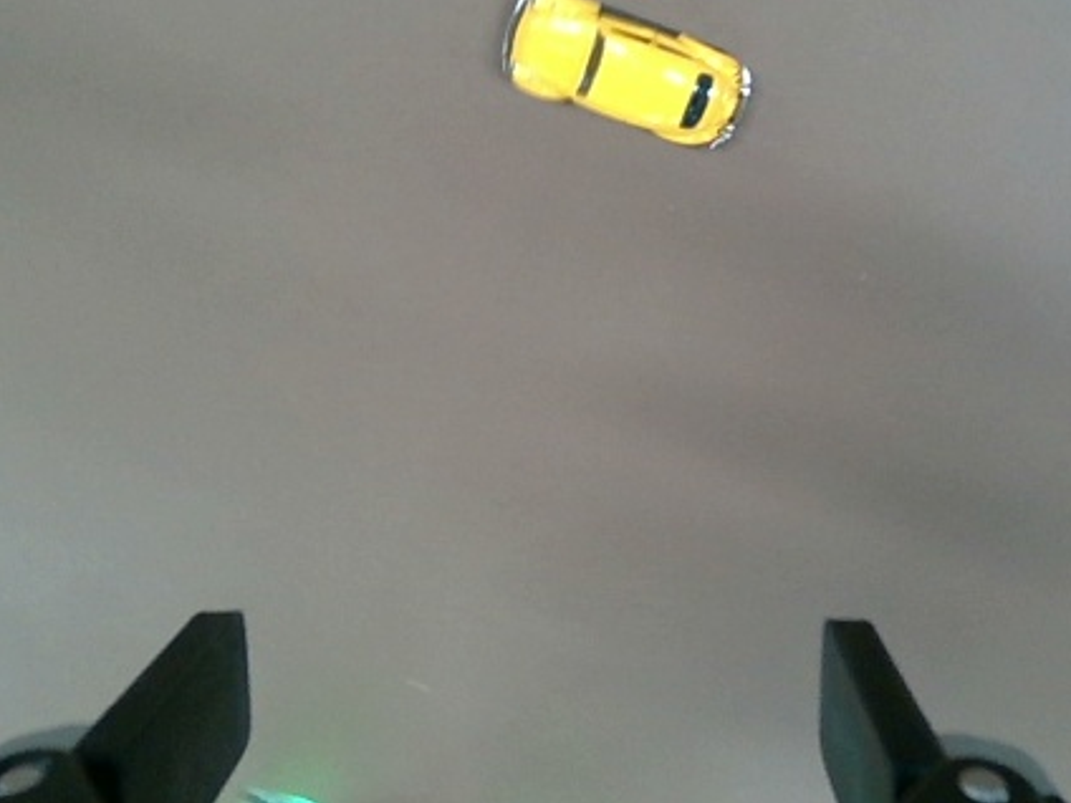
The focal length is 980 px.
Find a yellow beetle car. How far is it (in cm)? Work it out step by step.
Position in the image: (577, 51)
Edges: (509, 29), (744, 107)
Span in the image = √((744 − 509)² + (107 − 29)²) = 248 px
Physical span ≈ 11.1 cm
Distance from the camera = focal length × physical span ÷ span in the image = 980 × 11.1 ÷ 248 = 43.9 cm
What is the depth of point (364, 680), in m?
0.587
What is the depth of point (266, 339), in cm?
51.4
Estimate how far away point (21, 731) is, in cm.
61.6
